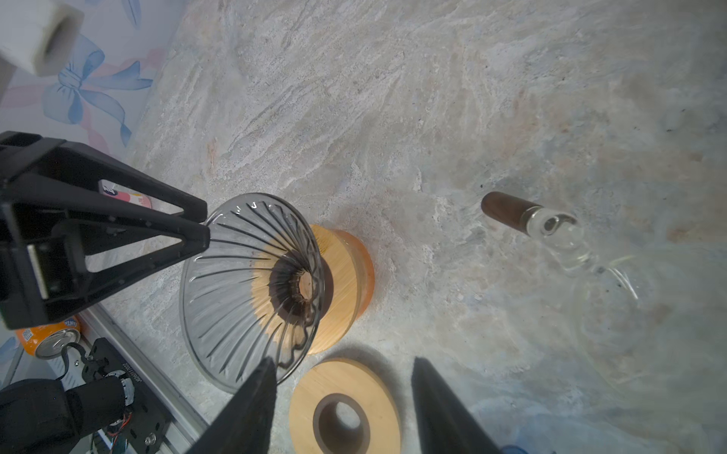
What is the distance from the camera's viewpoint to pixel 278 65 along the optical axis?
0.375 metres

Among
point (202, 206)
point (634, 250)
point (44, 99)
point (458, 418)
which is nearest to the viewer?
point (458, 418)

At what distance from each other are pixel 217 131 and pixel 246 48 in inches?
5.19

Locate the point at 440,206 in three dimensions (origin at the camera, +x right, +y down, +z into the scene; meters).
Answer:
(0.105, -0.020, 0.275)

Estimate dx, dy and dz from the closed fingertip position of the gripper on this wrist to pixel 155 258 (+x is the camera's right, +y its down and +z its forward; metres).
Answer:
(-0.107, -0.033, 0.052)

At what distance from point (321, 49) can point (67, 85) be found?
447mm

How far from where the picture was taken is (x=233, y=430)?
6.9cm

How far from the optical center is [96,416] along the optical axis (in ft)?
1.123

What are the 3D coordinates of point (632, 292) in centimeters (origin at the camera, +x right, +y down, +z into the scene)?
(24.4, 5.2, 21.5)

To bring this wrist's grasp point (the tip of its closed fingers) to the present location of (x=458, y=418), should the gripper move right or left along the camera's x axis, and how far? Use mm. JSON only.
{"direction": "right", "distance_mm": 29}

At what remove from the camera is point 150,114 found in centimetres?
46.3

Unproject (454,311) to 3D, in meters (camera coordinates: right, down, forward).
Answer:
(0.113, 0.081, 0.258)

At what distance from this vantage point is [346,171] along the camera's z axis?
318 millimetres

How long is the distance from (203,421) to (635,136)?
568mm

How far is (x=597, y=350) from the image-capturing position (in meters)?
0.218

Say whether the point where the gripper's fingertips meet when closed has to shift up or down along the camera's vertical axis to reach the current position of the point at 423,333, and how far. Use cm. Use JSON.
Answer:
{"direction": "down", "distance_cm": 5.4}

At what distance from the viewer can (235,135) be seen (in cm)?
38.7

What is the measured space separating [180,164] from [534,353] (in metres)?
0.525

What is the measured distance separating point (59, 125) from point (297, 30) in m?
0.444

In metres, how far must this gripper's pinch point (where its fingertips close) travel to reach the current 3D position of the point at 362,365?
0.191

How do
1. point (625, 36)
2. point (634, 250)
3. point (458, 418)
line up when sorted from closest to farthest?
point (458, 418), point (634, 250), point (625, 36)

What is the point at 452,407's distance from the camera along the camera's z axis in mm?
65

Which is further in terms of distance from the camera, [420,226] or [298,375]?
[298,375]

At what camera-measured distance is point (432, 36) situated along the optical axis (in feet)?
0.988

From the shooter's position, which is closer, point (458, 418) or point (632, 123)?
point (458, 418)

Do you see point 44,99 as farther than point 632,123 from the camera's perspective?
Yes

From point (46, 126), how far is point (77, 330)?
0.329m
